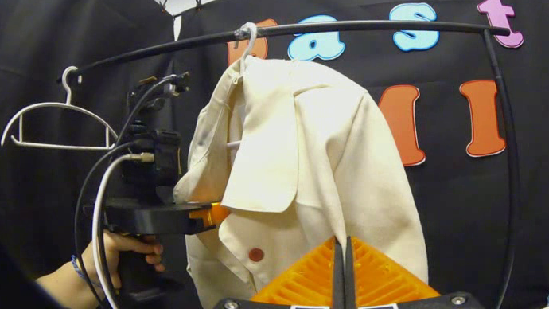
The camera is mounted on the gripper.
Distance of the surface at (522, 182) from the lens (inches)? 25.8
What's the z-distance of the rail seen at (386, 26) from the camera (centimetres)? 34.0
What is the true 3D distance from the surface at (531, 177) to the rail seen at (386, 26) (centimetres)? 97.3
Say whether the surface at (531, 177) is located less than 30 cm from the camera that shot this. No
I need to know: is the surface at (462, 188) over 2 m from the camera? No
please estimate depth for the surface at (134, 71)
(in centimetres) 96.0
